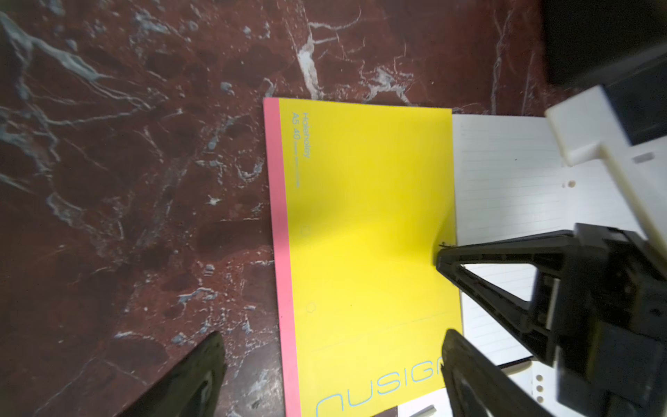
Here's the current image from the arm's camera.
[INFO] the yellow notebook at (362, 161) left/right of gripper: Right
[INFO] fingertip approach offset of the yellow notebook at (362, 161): 0.108 m
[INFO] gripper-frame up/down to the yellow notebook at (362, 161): Up by 0.038 m
